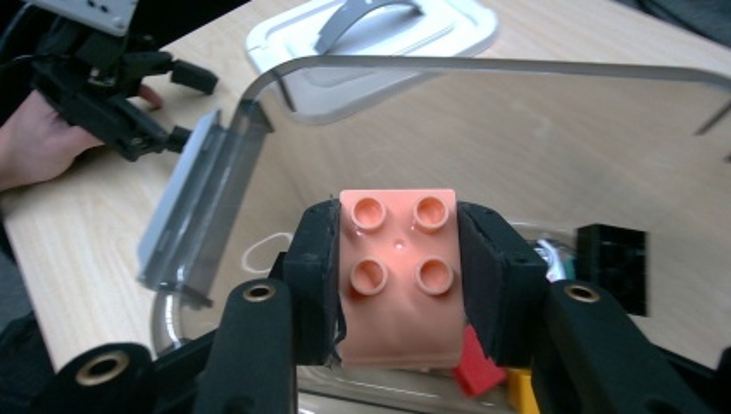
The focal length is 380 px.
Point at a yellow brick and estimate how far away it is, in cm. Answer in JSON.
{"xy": [521, 388], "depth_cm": 19.4}
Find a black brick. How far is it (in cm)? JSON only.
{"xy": [612, 264], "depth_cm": 20.7}
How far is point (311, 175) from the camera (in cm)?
25.0
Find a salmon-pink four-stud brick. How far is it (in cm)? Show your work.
Position in the image: (399, 276)
Opposite edges: (400, 190), (400, 368)
Size in pixels = 368 − 190 = 178 px
True size ≈ 5.0 cm
Depth = focal length × true size ÷ size in pixels = 380 × 5.0 ÷ 178 = 10.7 cm
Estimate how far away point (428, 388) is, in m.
0.224
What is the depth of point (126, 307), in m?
0.270
